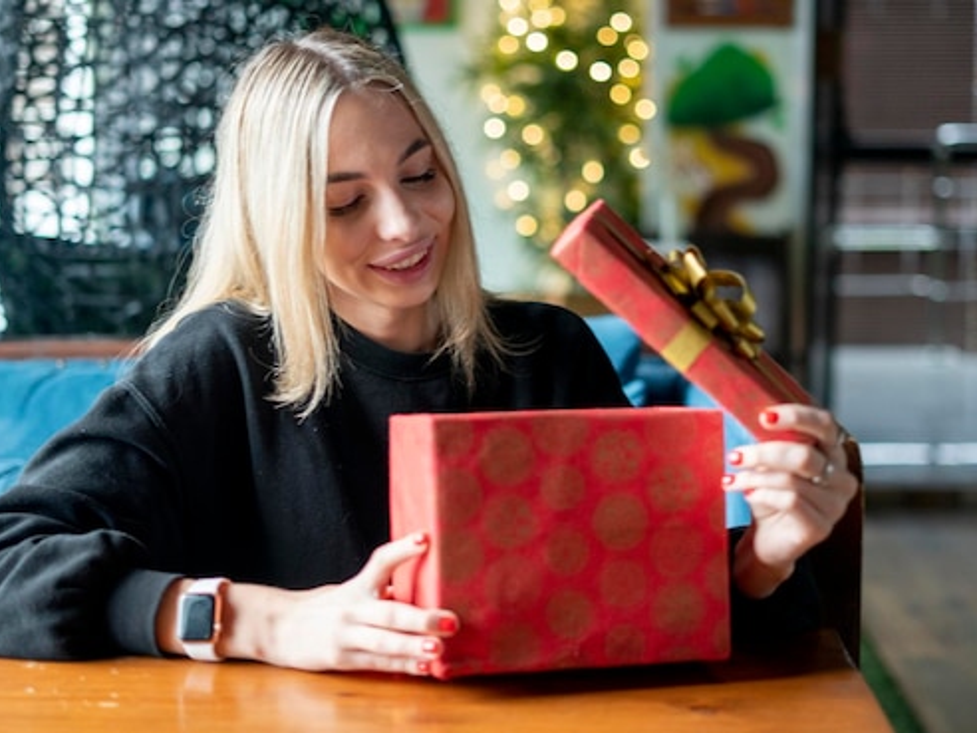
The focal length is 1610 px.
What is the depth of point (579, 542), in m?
1.098
